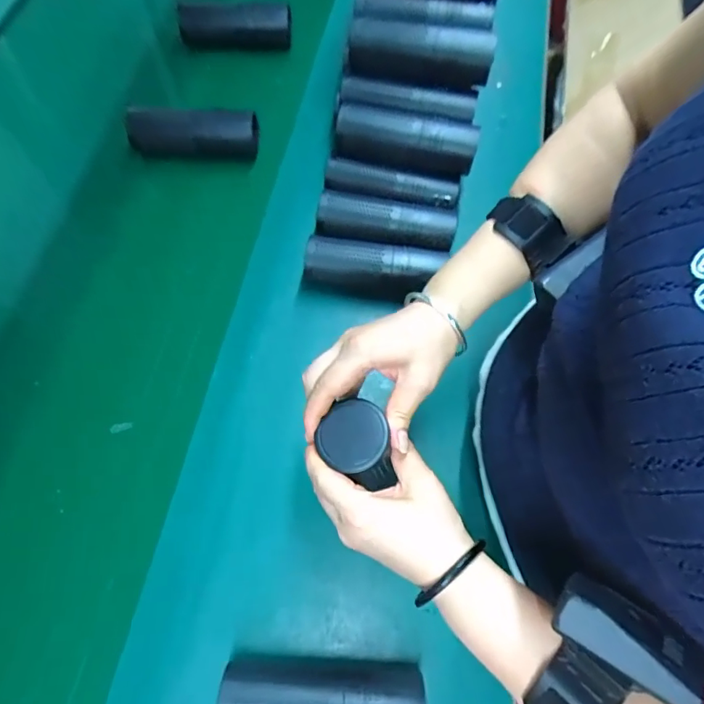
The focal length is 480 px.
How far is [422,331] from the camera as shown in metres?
0.337

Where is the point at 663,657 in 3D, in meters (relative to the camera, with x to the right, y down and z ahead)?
(0.150, 0.147, 0.231)

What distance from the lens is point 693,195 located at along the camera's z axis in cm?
18.4

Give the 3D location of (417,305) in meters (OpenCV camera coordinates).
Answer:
(0.048, -0.034, 0.353)

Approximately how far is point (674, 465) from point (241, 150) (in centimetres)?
62.6

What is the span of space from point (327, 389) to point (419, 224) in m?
0.300

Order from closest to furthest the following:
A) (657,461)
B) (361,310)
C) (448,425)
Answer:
(657,461) → (448,425) → (361,310)

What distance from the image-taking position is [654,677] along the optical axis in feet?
0.761

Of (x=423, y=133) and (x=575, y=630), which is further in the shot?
(x=423, y=133)

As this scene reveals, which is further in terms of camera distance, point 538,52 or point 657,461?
point 538,52

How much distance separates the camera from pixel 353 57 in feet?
1.812

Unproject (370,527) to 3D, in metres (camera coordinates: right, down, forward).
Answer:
(0.012, 0.113, 0.309)

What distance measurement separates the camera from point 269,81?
32.46 inches

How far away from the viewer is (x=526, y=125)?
3.637 feet

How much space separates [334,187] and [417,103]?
0.136m

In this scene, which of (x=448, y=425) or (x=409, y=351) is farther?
(x=448, y=425)

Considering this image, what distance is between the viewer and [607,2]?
1081 millimetres

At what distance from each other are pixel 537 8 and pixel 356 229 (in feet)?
2.724

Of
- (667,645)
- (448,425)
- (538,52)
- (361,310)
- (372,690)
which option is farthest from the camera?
(538,52)

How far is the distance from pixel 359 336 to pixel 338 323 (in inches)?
9.77

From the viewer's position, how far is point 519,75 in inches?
42.31

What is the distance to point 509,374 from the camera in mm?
384
